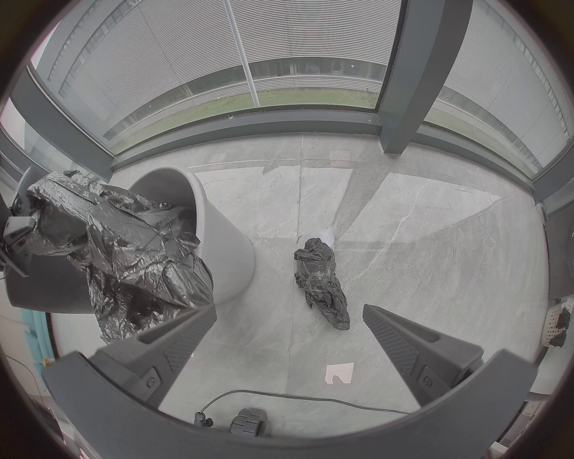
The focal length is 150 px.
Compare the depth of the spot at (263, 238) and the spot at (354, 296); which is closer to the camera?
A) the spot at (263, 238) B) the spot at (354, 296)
B)

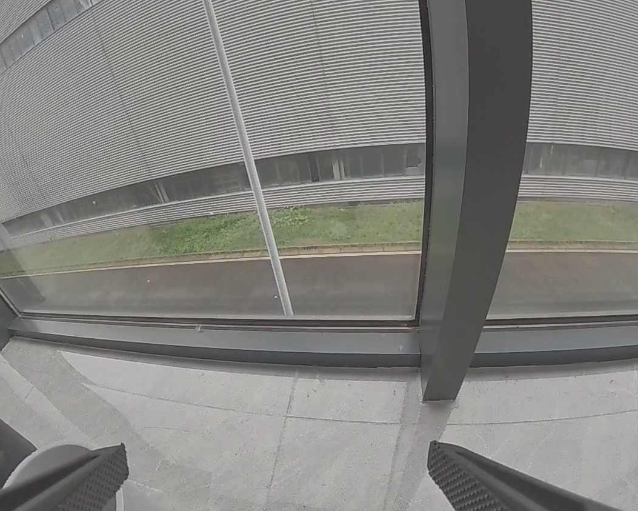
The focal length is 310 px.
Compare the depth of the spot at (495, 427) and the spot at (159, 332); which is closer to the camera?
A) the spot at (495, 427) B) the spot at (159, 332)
A)

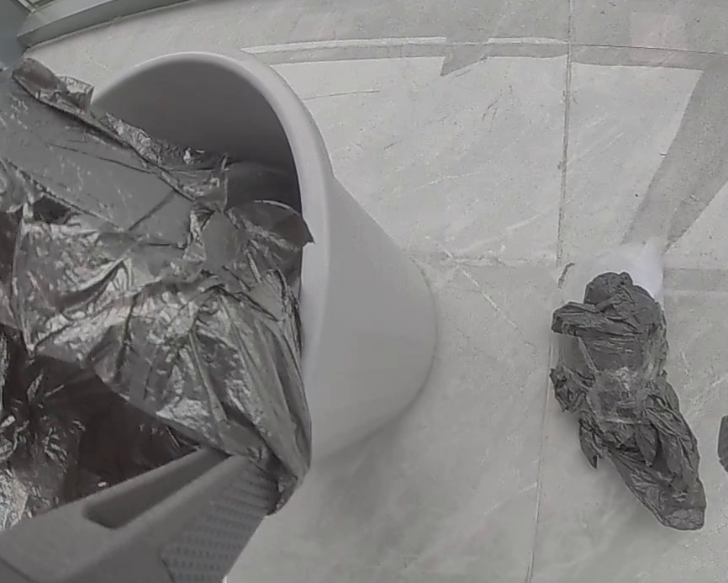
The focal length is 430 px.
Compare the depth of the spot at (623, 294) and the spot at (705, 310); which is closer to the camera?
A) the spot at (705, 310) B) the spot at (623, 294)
B)

